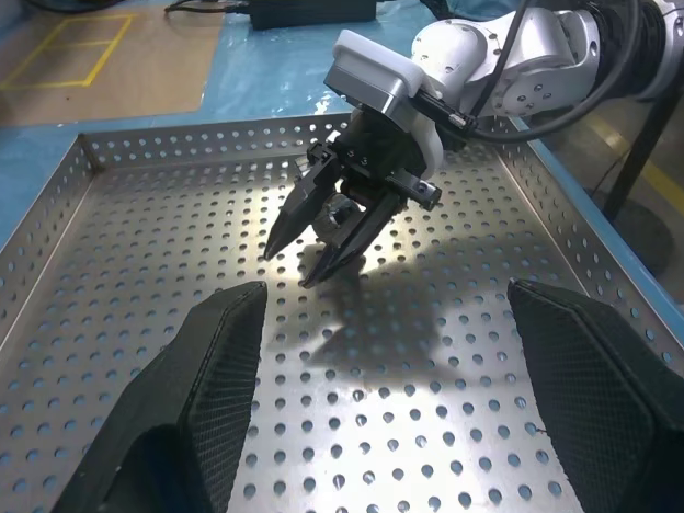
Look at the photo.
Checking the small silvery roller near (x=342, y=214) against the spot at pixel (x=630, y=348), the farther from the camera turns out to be the small silvery roller near (x=342, y=214).
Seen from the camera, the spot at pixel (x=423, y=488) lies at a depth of 20.3 centimetres.
